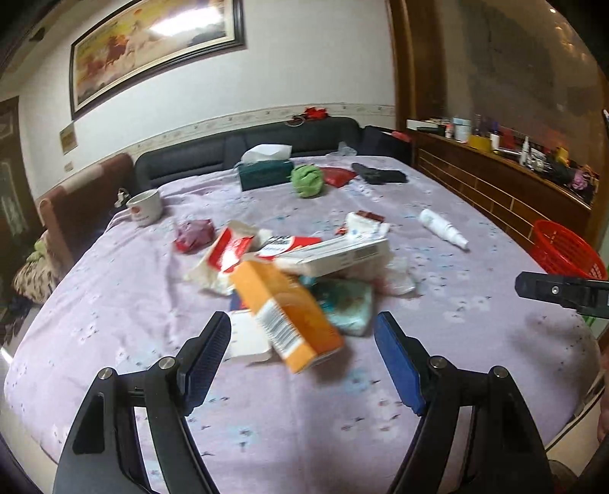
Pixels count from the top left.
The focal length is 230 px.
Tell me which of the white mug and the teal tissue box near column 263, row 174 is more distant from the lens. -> The teal tissue box
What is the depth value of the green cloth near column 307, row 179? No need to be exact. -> 18 inches
